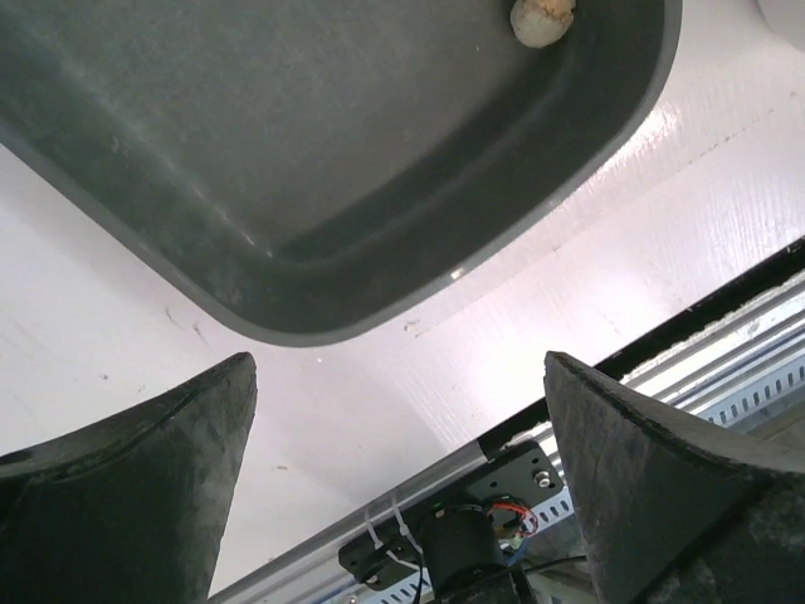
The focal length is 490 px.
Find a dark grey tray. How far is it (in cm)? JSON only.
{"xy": [306, 160], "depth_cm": 26.5}
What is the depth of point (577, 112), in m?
0.252
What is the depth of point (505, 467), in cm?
40.9
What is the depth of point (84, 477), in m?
0.070
